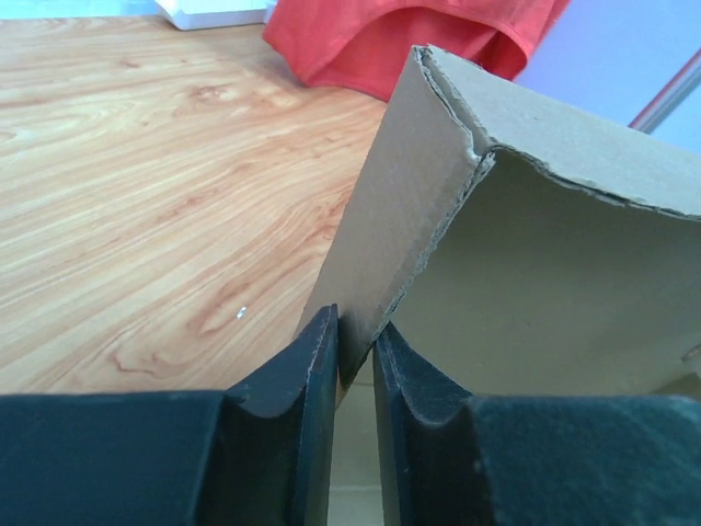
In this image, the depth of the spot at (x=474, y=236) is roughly 0.193 m.
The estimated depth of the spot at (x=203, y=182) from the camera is 0.322 m.
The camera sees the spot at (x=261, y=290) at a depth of 0.274 m.
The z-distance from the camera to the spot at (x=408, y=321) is 0.212 m.
